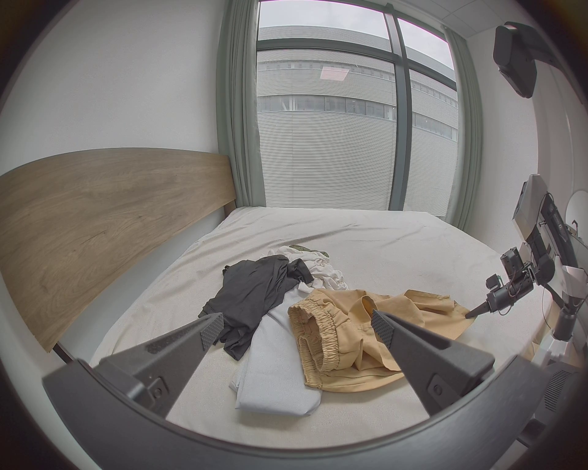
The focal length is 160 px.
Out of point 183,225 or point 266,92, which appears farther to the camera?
point 266,92

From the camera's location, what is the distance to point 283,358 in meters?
0.27

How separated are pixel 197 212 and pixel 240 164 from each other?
2.112ft

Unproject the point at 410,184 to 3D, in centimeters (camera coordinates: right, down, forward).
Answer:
(121.4, -52.3, 137.0)

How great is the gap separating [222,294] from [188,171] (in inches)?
27.74

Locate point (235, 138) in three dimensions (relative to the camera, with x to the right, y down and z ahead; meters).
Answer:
(-0.481, -0.794, 1.146)

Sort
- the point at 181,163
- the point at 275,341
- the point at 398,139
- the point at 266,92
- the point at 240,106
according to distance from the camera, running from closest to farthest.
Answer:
1. the point at 275,341
2. the point at 181,163
3. the point at 240,106
4. the point at 266,92
5. the point at 398,139

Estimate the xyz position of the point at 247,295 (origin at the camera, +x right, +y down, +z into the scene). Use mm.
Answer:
(-120, 159, 392)

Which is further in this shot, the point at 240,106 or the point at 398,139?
the point at 398,139

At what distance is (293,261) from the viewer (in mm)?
520

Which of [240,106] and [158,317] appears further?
[240,106]

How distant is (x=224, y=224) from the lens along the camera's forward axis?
99.9 centimetres

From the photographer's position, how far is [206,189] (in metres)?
0.91

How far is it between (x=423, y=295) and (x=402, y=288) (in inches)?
4.63

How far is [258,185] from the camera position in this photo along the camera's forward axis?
134.4 centimetres

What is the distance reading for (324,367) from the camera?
0.20 meters

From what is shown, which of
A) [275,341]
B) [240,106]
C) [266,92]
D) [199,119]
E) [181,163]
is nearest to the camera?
[275,341]

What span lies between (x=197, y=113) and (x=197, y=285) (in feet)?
3.60

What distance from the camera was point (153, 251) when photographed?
48.6 cm

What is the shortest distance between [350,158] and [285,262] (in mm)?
1314

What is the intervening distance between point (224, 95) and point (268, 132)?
0.51 meters

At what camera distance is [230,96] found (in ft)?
3.27

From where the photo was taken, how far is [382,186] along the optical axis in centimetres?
148.3
